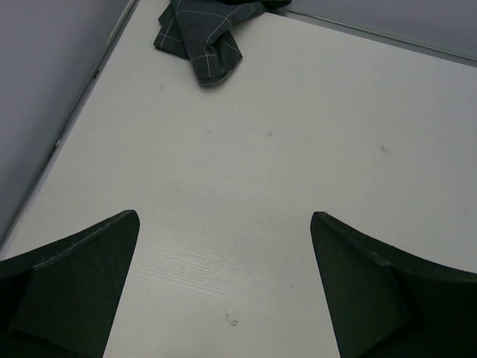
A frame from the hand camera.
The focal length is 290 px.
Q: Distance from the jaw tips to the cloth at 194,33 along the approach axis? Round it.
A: 16 inches.
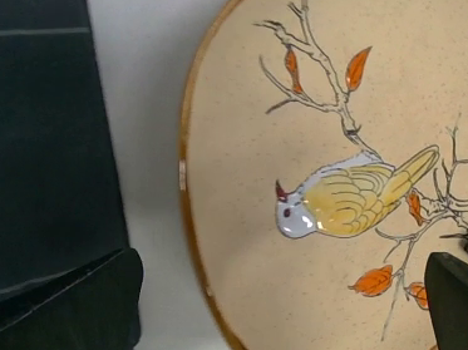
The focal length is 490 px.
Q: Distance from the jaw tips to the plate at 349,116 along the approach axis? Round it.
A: 3 inches.
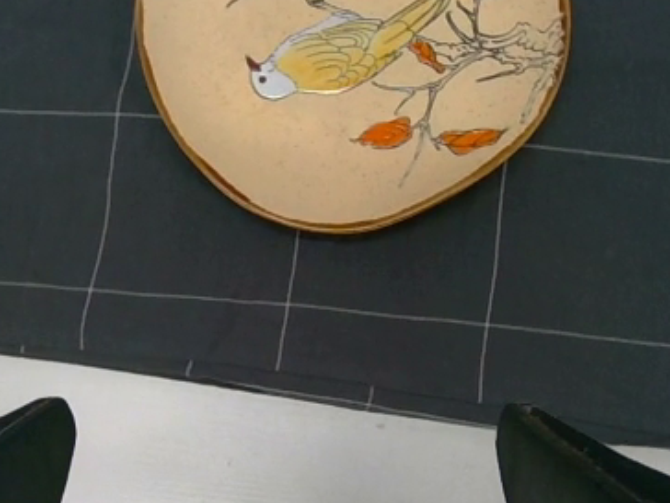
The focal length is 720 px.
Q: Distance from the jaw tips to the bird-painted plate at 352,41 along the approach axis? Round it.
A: 10 inches.
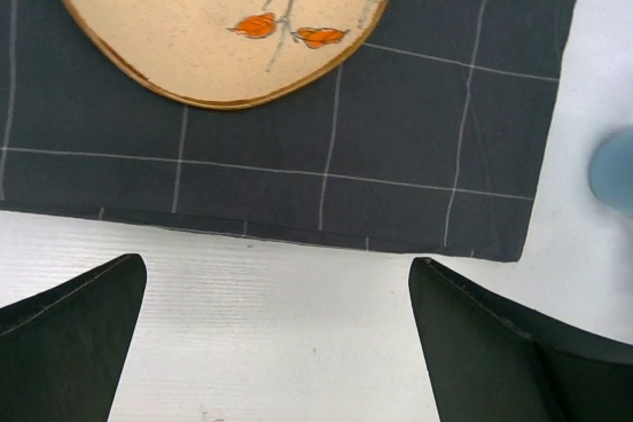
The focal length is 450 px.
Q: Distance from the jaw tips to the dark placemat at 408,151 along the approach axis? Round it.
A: 6 inches.
